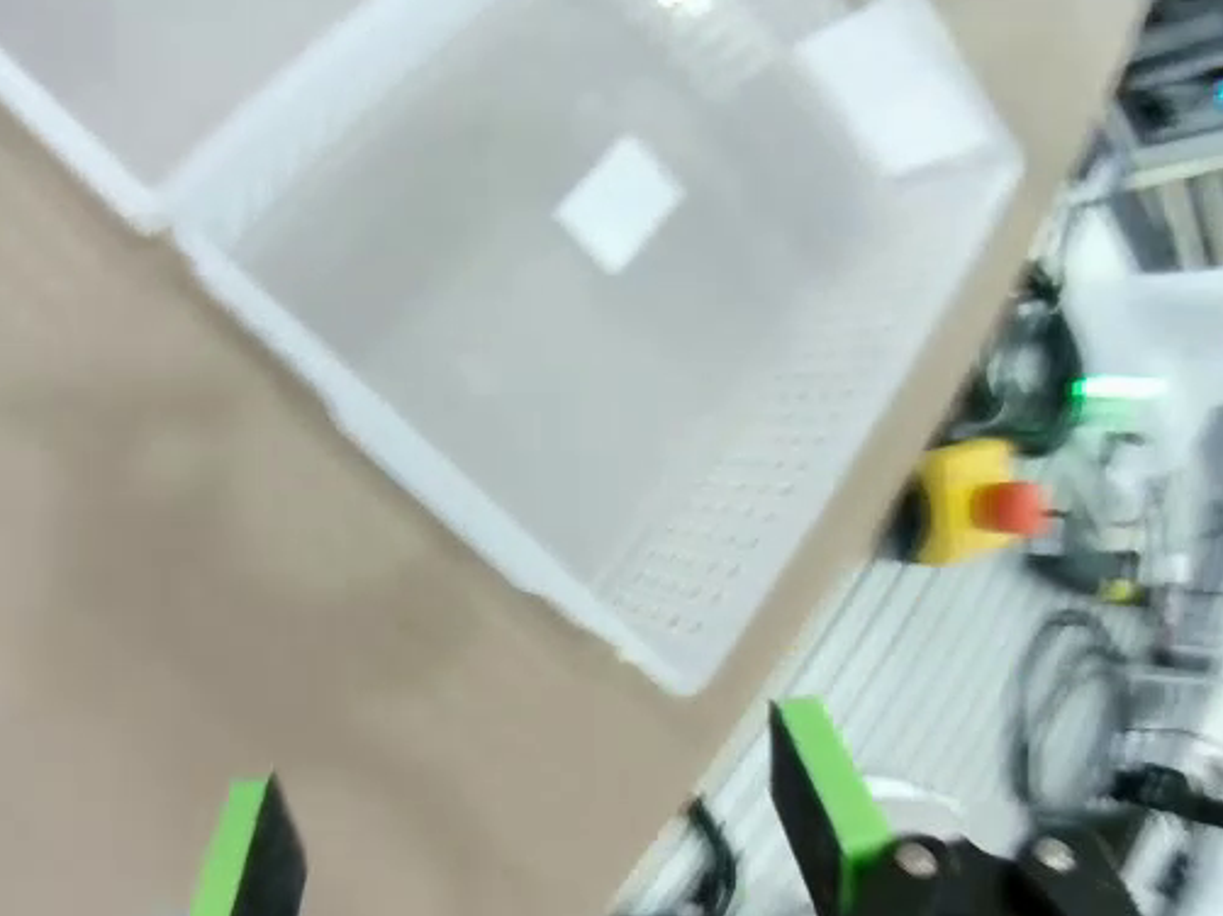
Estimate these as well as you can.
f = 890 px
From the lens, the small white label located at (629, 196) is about 340 millimeters away.
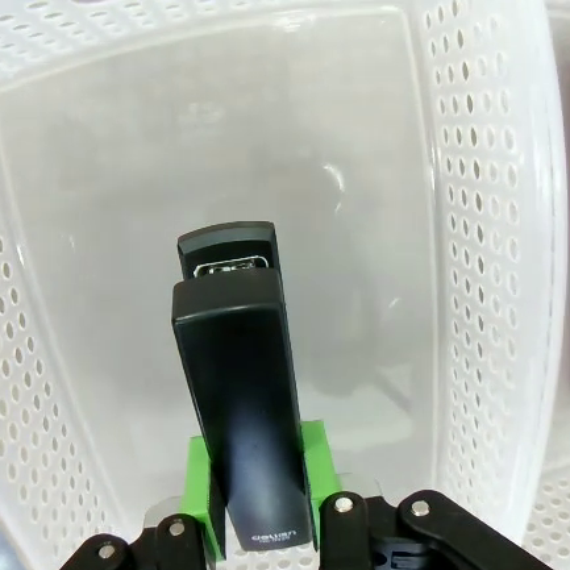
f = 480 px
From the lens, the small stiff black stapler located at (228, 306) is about 107 millimeters away.
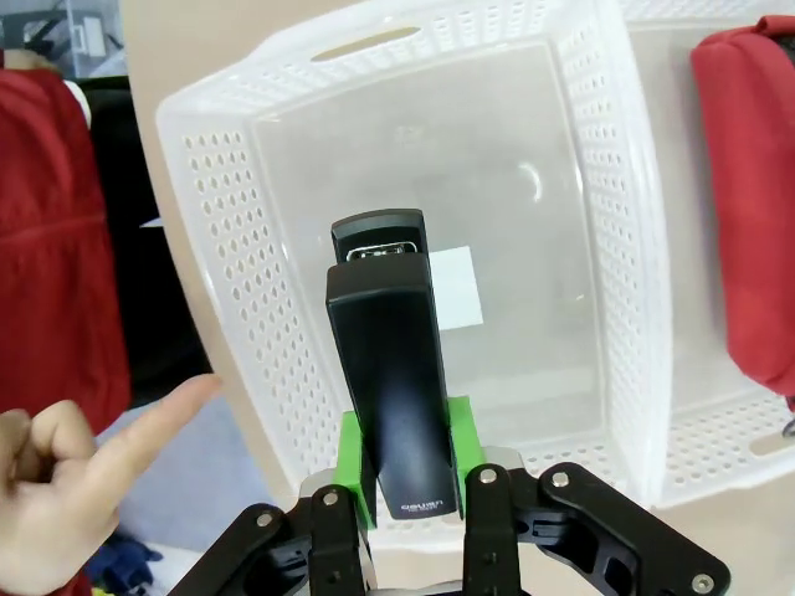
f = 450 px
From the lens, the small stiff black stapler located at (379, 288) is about 107 millimeters away.
